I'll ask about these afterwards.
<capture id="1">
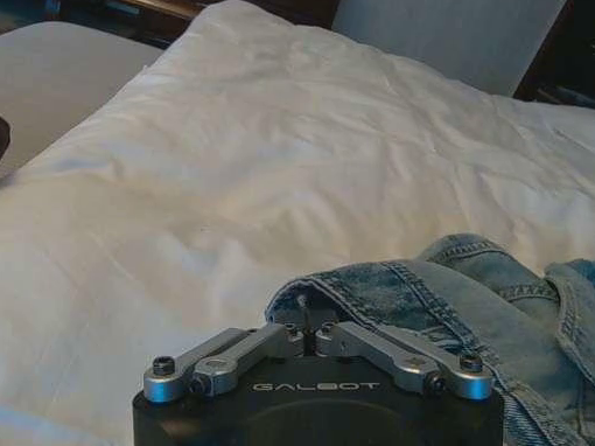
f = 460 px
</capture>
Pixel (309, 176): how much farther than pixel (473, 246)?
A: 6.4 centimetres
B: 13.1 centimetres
B
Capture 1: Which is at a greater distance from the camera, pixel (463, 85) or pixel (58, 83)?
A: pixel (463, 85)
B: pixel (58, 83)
A
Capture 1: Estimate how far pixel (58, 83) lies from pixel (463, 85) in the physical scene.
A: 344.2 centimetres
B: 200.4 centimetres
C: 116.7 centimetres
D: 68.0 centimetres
C
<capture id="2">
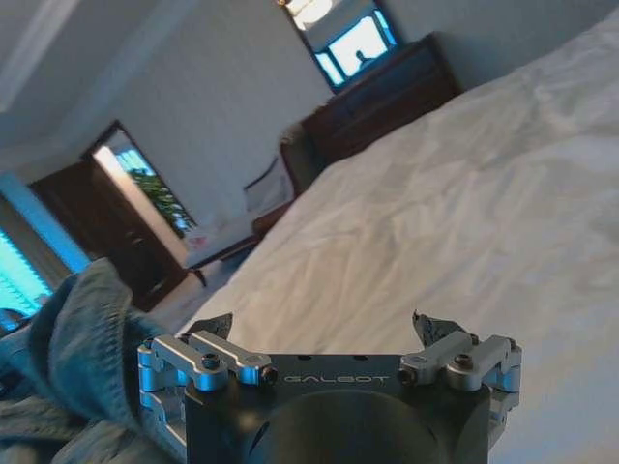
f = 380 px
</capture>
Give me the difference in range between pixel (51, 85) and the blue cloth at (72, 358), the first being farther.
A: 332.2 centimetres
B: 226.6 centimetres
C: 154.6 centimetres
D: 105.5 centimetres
A
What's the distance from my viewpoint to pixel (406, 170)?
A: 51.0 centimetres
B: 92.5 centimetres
B
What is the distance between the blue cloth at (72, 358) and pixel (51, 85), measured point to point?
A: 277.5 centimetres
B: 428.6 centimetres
B
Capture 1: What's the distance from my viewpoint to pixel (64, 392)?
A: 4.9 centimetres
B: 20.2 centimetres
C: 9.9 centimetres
B
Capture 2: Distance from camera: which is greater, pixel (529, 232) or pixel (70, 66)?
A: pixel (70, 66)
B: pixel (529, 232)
A
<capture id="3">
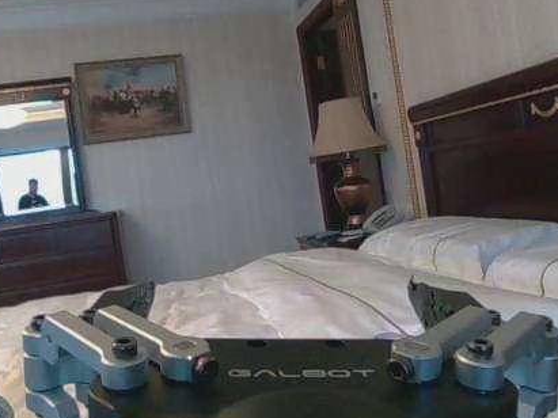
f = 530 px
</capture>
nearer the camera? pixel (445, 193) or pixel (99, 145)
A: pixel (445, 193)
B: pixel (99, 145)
A
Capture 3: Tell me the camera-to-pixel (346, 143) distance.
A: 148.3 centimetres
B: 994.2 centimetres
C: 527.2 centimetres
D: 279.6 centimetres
D
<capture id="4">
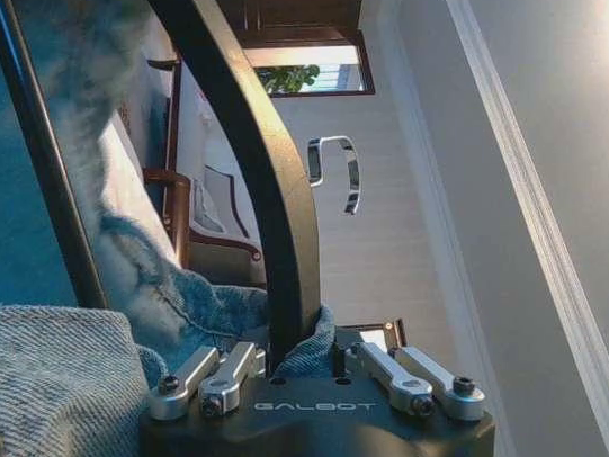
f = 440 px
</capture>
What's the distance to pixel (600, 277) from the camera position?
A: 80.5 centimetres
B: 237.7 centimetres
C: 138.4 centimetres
B
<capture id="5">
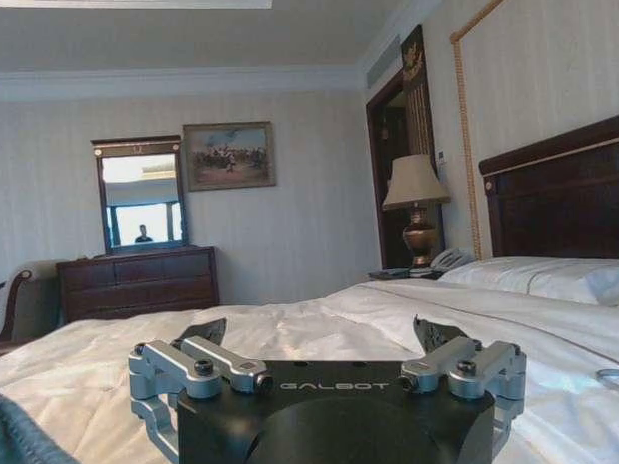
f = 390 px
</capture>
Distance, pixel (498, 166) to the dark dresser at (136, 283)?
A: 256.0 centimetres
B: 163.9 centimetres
A
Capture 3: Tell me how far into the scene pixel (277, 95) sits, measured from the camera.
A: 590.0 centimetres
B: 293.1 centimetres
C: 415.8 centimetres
C
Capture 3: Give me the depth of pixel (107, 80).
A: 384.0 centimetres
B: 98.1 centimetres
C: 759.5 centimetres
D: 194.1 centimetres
A
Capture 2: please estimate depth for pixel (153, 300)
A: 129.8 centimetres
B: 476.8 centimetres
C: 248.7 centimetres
B
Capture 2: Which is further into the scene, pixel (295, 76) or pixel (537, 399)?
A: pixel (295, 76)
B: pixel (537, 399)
A
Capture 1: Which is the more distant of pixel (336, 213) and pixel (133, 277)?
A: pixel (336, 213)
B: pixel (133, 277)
A
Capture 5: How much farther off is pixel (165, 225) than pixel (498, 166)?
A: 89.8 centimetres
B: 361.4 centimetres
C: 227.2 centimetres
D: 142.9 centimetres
D
